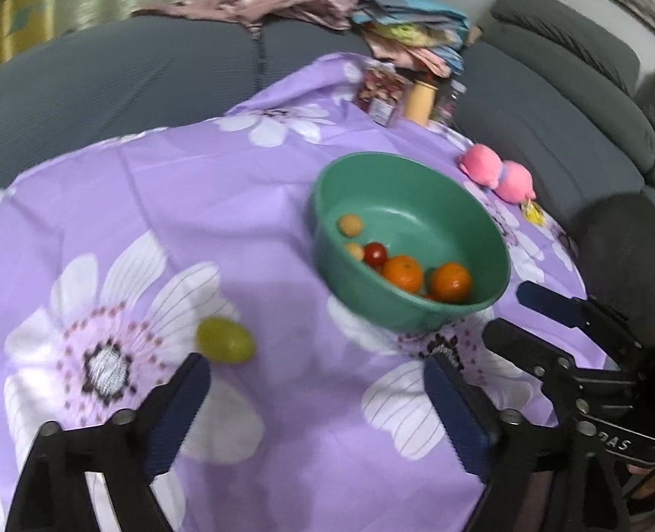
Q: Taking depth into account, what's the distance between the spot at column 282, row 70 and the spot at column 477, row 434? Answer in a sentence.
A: The direct distance between the spot at column 282, row 70 and the spot at column 477, row 434 works out to 626 mm.
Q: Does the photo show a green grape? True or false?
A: true
